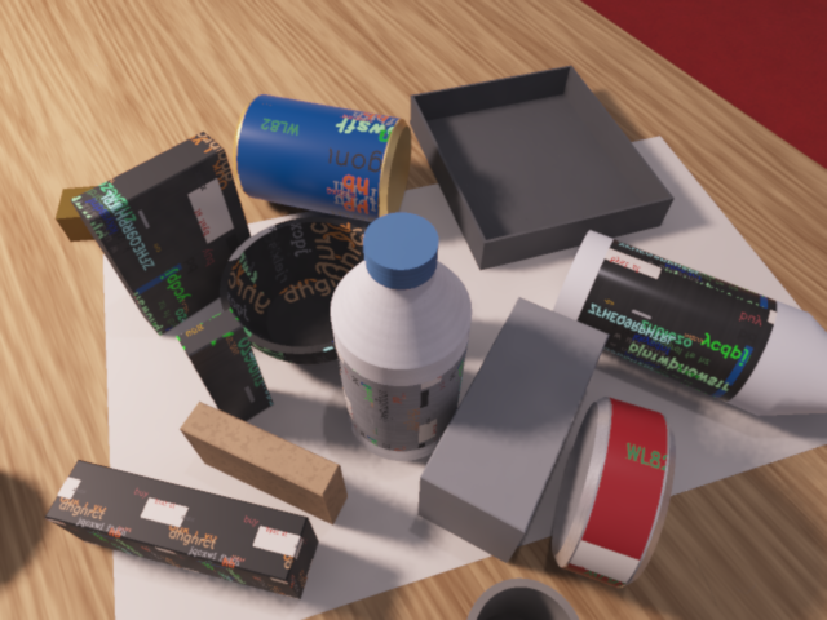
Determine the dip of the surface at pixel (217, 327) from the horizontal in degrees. 0 degrees
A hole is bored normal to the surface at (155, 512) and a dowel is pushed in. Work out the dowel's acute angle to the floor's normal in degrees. 0 degrees
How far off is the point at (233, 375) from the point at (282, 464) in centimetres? 5.7 centimeters
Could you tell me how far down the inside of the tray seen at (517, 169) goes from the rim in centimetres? 2.7 centimeters
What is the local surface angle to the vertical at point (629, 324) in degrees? 30 degrees
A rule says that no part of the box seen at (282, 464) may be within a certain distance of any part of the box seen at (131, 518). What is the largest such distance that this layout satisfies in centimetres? 1.0 centimeters
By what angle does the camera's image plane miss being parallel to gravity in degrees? 55 degrees
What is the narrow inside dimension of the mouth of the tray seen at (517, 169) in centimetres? 13.9 centimeters
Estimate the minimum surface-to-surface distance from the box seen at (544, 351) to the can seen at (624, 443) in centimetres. 0.6 centimeters
